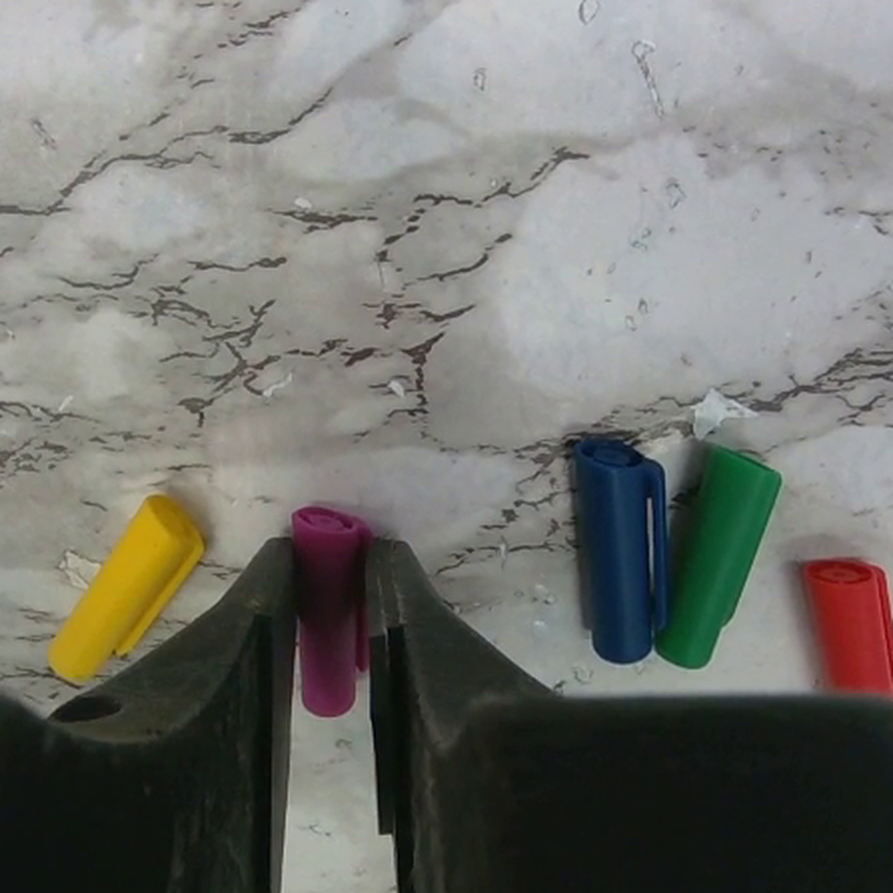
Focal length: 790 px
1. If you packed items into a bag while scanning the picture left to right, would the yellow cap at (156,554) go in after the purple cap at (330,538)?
no
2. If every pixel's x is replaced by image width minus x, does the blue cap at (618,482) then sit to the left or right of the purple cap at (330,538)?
left
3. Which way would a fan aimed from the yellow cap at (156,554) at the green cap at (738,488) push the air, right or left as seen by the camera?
right
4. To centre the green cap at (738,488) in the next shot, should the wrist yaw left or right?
right
